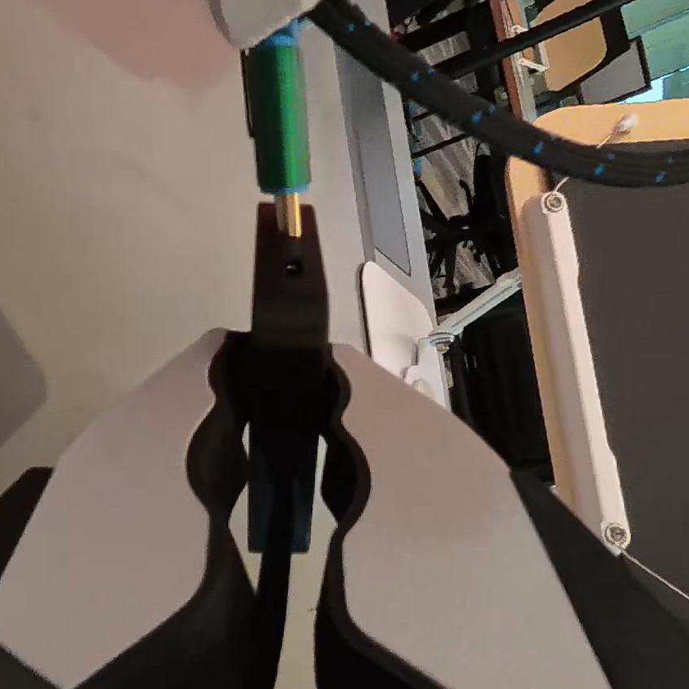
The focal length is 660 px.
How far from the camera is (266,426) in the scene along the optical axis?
118 millimetres

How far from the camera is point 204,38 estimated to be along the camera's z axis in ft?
1.131

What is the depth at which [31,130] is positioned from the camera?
0.216 metres

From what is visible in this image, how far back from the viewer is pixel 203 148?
12.51 inches

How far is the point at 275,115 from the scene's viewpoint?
12.5cm

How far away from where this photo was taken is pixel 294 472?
0.396 ft

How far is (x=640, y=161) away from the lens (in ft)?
0.452

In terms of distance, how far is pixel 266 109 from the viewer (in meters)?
0.125

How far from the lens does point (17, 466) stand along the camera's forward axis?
0.578 ft

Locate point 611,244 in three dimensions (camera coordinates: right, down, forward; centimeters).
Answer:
(15.3, -5.5, 41.3)
